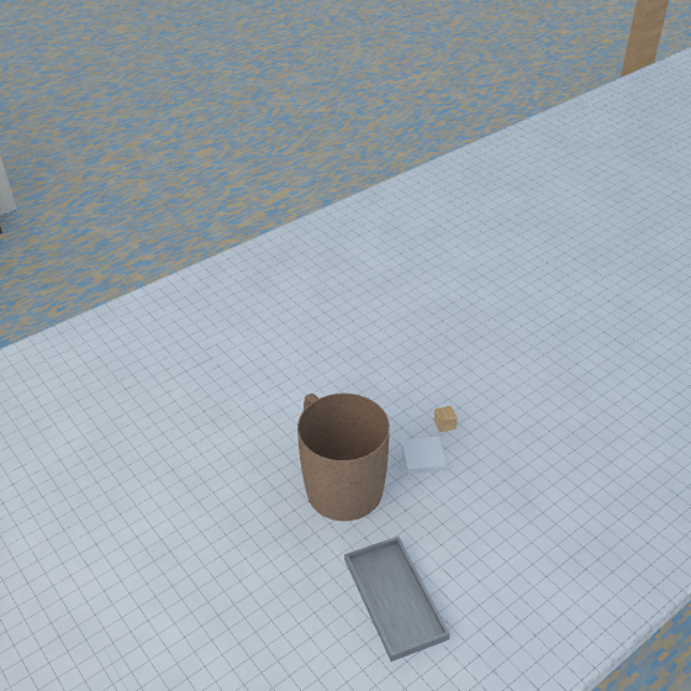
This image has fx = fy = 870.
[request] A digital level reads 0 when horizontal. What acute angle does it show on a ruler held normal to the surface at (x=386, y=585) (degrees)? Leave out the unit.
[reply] 90
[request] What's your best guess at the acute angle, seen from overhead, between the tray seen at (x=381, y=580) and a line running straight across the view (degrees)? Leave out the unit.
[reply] 69
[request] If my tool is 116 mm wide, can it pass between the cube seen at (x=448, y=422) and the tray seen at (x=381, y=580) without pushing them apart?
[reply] yes
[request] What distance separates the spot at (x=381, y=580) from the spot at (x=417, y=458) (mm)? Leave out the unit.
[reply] 168
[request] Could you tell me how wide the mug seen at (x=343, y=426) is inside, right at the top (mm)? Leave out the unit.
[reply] 95
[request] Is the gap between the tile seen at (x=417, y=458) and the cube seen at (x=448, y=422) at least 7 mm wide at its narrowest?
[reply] yes
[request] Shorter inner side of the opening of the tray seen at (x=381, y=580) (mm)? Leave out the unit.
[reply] 56
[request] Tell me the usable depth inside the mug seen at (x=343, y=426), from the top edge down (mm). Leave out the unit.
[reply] 99
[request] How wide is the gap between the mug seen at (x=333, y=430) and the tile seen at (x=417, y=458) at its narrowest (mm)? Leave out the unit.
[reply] 32
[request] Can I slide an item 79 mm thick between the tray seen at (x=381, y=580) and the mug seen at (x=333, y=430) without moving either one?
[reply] no
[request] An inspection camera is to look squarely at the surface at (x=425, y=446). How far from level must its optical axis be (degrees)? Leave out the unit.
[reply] 90
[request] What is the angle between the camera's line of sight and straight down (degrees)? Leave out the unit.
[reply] 48
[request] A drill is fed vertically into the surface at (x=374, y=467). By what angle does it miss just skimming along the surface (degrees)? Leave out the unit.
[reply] 1
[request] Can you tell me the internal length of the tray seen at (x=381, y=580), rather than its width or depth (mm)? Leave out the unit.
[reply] 117
